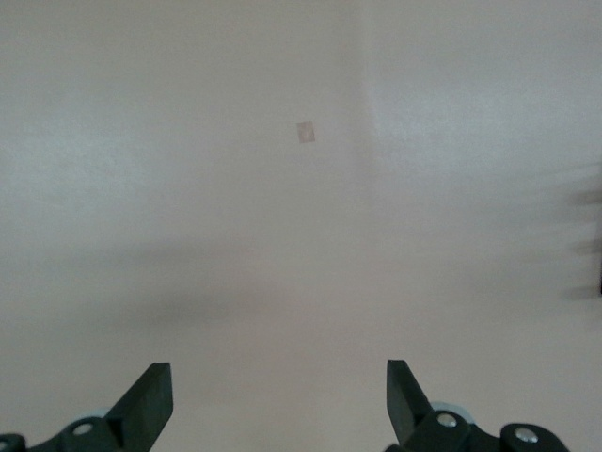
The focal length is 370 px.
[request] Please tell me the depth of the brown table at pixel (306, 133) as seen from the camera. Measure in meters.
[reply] The depth of the brown table at pixel (306, 133) is 0.536 meters.
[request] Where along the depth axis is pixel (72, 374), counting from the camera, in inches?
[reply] The distance from the camera to pixel (72, 374) is 22.9 inches.
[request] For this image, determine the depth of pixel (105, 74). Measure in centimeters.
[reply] The camera is separated from pixel (105, 74) by 52.1 centimeters.
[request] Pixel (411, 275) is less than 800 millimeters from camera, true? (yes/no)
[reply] Yes
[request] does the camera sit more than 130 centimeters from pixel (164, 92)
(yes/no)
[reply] No
